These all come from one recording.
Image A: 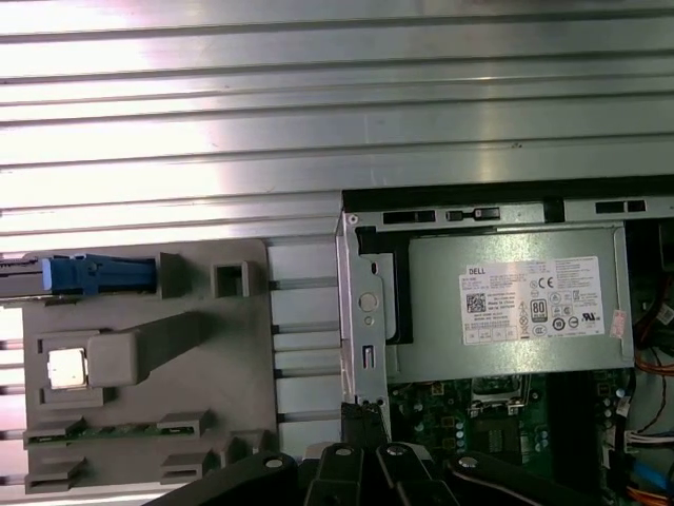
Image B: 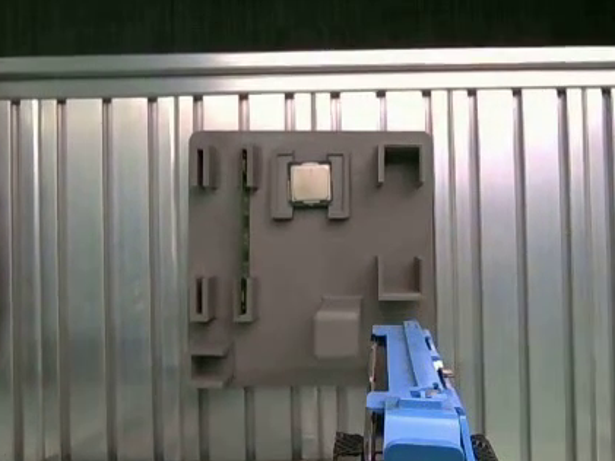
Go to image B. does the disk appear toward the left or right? right
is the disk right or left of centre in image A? left
